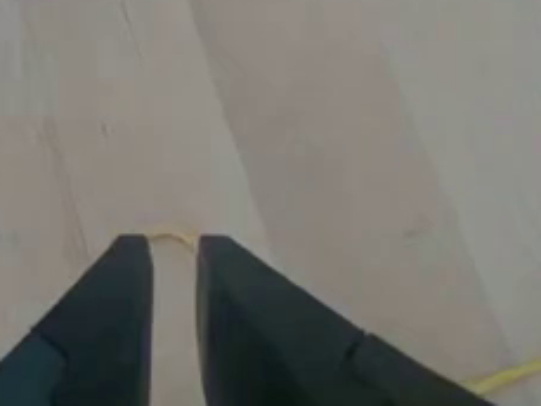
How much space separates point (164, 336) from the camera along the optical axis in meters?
0.202

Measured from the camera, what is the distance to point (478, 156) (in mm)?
220

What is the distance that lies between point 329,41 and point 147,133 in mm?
58

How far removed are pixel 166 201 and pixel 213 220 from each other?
14mm

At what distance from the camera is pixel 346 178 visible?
0.709 ft

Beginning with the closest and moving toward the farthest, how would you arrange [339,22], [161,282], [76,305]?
[76,305] → [161,282] → [339,22]

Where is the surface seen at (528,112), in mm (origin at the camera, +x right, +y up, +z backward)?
(66, 25, -224)

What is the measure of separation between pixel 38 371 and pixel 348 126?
0.163 m

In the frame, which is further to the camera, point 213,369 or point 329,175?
point 329,175

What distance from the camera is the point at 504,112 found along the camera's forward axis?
8.80 inches

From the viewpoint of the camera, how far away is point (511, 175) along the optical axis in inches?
8.64

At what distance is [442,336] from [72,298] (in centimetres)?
14.1

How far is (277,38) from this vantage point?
225 millimetres

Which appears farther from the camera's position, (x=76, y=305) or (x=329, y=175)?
(x=329, y=175)

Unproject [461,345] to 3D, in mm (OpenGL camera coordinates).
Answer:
(45, -35, -207)

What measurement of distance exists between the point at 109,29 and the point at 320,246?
87 mm

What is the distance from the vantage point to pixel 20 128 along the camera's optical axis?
0.213m

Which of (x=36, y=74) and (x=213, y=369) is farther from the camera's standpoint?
(x=36, y=74)

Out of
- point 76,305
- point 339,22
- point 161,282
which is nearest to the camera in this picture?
point 76,305

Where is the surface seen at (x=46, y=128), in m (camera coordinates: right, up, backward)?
(-0.064, 0.021, -0.213)

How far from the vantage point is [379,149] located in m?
0.219

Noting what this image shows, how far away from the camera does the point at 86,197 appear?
209 millimetres

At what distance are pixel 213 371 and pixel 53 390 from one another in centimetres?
3.6
